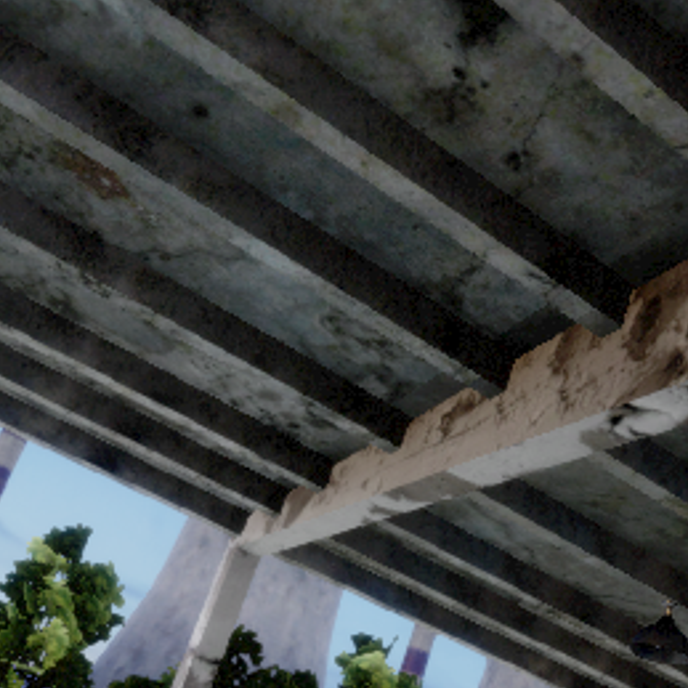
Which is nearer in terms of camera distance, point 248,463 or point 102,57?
point 102,57

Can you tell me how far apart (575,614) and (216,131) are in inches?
237

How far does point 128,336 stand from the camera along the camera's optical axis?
6.97m

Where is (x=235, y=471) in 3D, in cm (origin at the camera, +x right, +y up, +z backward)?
(-108, -130, -828)

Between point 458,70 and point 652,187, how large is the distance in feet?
3.61

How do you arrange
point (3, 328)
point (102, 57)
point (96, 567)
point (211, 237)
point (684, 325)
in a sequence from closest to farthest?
1. point (684, 325)
2. point (102, 57)
3. point (211, 237)
4. point (3, 328)
5. point (96, 567)

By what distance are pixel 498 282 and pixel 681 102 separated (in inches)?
67.4

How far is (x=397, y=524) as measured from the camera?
7.78m

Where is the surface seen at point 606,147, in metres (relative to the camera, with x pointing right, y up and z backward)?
(1.23, 0.87, -4.31)

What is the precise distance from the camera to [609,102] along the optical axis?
4.13 m

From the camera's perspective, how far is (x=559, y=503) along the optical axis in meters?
7.12

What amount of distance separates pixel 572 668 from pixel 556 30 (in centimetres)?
903

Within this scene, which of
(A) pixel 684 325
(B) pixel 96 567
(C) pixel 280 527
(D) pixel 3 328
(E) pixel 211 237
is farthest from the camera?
(B) pixel 96 567

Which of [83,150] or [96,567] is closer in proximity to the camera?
[83,150]

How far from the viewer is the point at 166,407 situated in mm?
7153

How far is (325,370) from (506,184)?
7.60ft

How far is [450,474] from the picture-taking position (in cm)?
575

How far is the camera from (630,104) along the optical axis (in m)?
3.76

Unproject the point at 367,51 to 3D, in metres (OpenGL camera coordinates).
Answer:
(0.10, 1.28, -4.29)

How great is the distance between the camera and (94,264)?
5.94 metres

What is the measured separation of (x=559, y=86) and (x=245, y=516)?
6.31 meters

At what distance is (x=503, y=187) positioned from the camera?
4.67 m

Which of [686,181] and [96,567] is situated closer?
[686,181]
